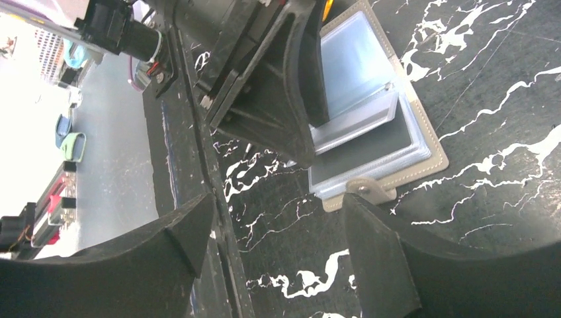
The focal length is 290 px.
### Along the tool's pointing axis, how far past the tip is the card holder at [368, 161]? Reply in plain English.
6.4 cm more.

### hmm, the card holder at [368, 161]... left of my hand or right? Reply in plain English.
It's right for the card holder at [368, 161].

